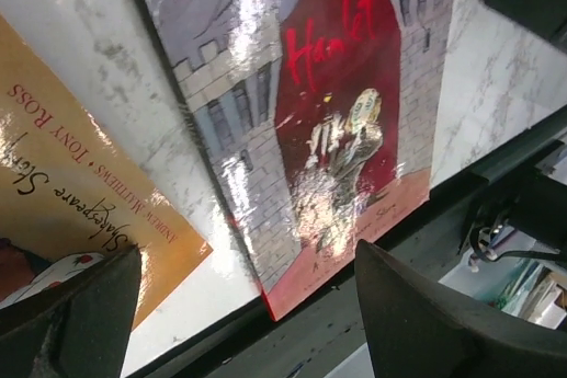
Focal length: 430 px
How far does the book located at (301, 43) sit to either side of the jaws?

Right: 0.019m.

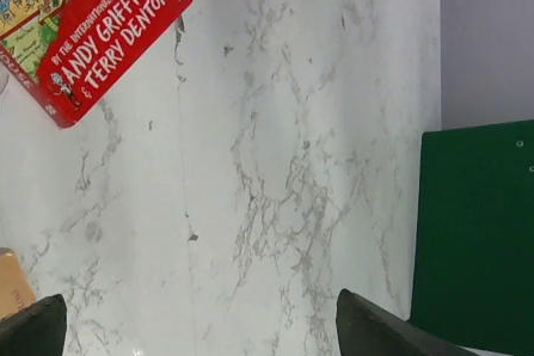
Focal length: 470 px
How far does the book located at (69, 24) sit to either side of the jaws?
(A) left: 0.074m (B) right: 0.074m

A

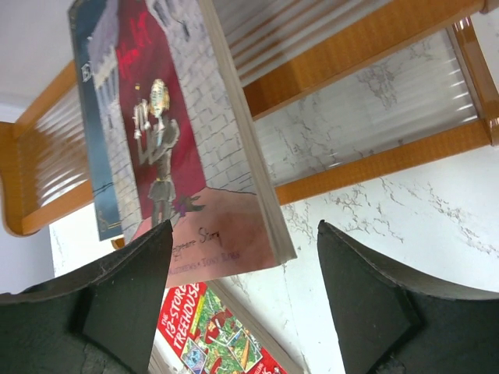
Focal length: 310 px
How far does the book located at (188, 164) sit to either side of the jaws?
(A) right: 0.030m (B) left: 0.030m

B

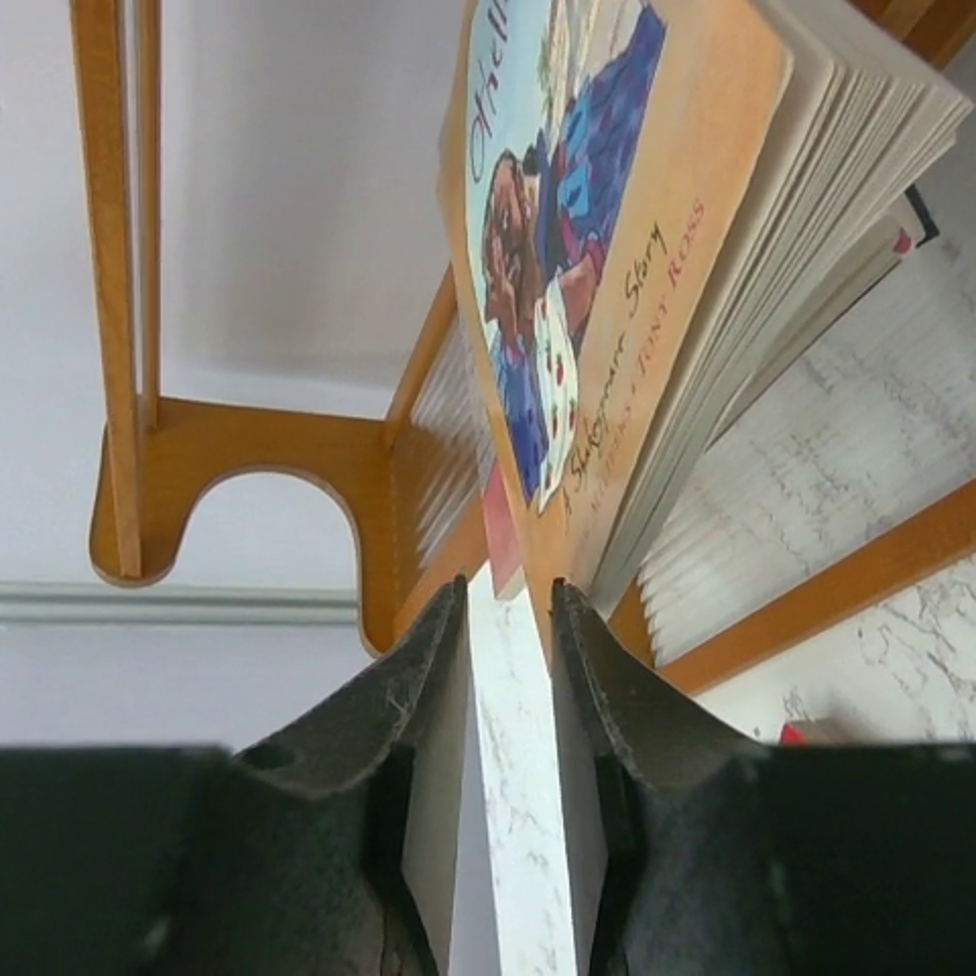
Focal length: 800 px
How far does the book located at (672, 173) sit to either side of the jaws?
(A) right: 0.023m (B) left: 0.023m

A

